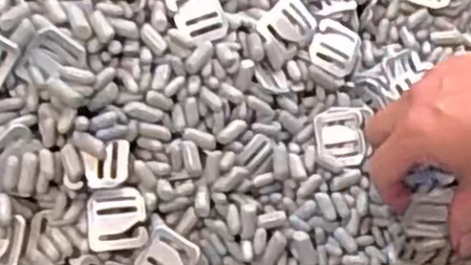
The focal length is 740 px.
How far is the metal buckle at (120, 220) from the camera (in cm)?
40.7
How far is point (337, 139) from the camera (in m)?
0.459
